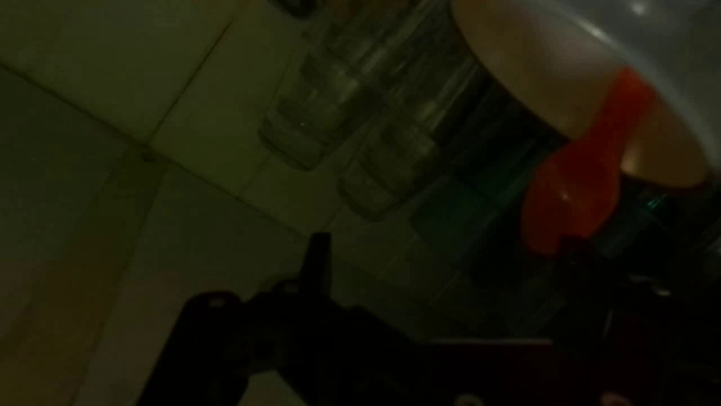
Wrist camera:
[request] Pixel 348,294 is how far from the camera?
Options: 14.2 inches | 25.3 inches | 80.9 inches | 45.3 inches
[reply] 14.2 inches
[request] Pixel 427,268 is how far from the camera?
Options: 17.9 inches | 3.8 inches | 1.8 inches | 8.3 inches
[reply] 17.9 inches
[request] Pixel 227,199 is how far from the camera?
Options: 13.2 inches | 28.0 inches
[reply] 13.2 inches
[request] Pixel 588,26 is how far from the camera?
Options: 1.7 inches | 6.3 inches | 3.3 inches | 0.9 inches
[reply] 3.3 inches
